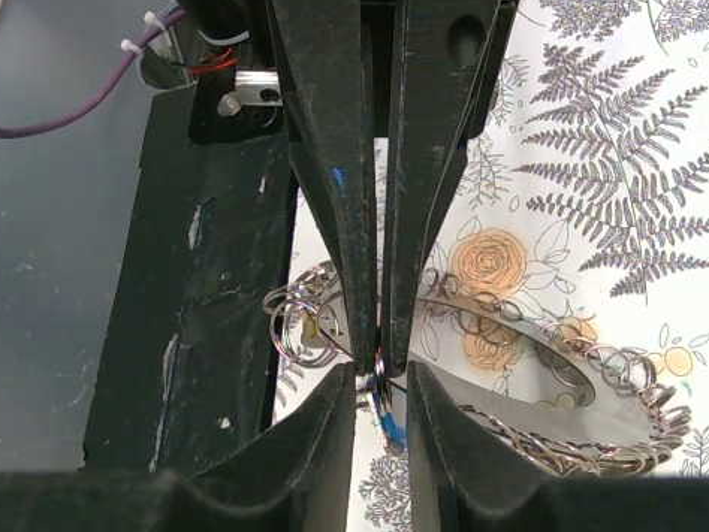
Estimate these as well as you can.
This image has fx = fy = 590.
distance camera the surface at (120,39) Roughly 50.3 centimeters from the viewpoint.
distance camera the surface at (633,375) Roughly 24.8 centimeters from the viewpoint.
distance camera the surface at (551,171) Roughly 30.3 centimeters from the viewpoint.
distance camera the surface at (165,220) Roughly 39.6 centimeters from the viewpoint.
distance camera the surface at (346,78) Roughly 12.5 centimeters from the viewpoint.
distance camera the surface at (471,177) Roughly 31.9 centimeters from the viewpoint.
